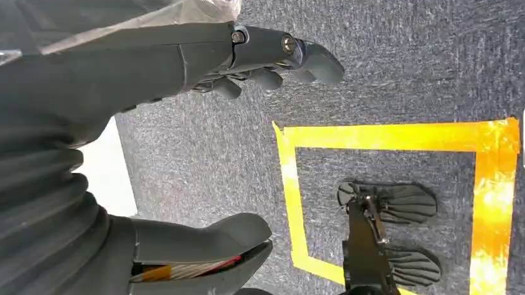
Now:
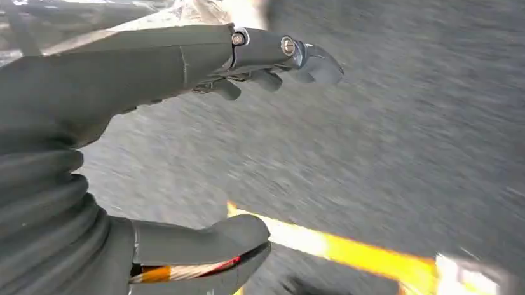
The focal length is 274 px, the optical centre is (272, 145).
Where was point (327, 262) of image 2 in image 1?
[381, 154]
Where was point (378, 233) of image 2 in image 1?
[435, 105]
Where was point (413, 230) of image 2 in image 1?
[478, 89]
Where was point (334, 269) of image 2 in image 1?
[390, 159]
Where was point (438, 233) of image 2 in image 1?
[513, 82]
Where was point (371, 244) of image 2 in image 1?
[428, 121]
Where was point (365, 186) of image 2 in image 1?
[410, 56]
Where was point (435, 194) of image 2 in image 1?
[502, 35]
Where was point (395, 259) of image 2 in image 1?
[460, 129]
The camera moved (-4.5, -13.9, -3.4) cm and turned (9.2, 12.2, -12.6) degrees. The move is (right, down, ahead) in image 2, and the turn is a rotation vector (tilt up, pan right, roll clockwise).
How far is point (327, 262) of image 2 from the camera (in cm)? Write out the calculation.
Same point in image 1: (381, 154)
Lens distortion: small
Without the rotation = (381, 154) rotated by (-9.2, -12.2, 12.6) degrees = (311, 213)
Disparity in y = 213 - 262 = -49 px
Pixels from centre = 213 - 145 = 68 px
Depth = (focal length * move down - pixels from centre * move ahead) / disparity = (274 * (-13.9) - 68 * (-3.4)) / (-49) = (-3808.6 - (-231.2)) / (-49) = -3577.4 / (-49) = 73.0 cm
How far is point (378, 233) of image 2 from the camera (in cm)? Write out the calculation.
Same point in image 1: (435, 105)
Lens distortion: small
Without the rotation = (435, 105) rotated by (-9.2, -12.2, 12.6) degrees = (364, 178)
Disparity in y = 178 - 233 = -55 px
Pixels from centre = 178 - 145 = 33 px
Depth = (focal length * move down - pixels from centre * move ahead) / disparity = (274 * (-13.9) - 33 * (-3.4)) / (-55) = (-3808.6 - (-112.2)) / (-55) = -3696.4 / (-55) = 67.2 cm
